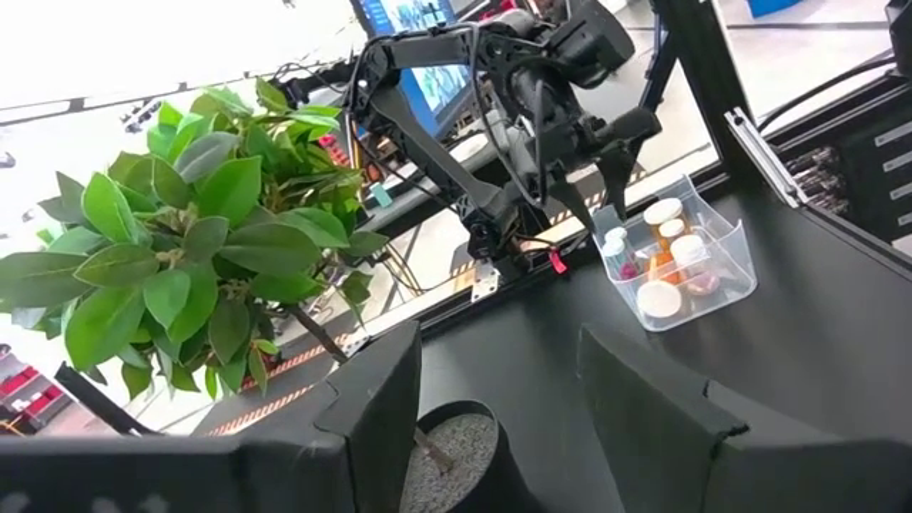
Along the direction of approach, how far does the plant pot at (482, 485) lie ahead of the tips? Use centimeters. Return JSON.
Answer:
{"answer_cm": 17.9}
